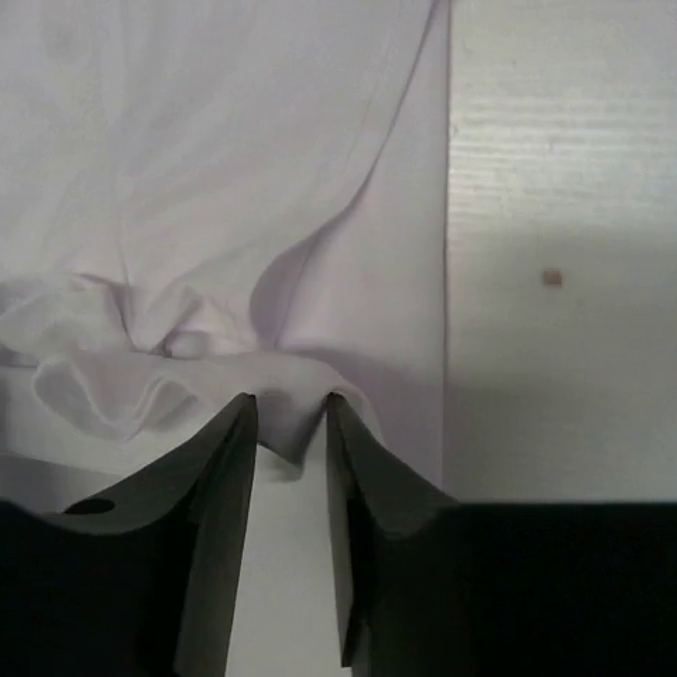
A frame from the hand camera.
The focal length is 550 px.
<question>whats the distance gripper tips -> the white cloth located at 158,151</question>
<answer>Approx. 0.119 m</answer>
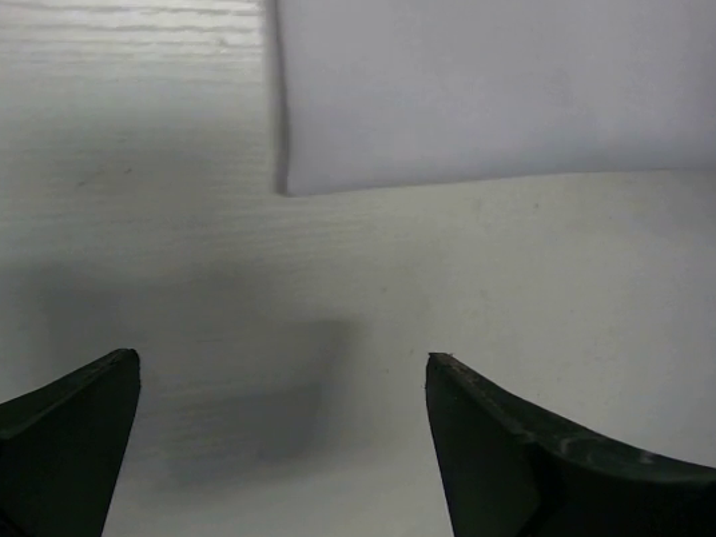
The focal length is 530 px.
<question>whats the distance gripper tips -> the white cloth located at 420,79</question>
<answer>Approx. 0.098 m</answer>
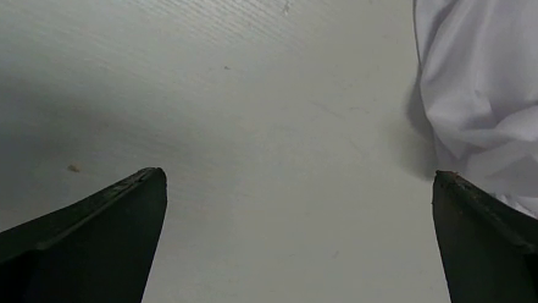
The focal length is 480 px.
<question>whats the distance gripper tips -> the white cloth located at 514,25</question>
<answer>Approx. 0.313 m</answer>
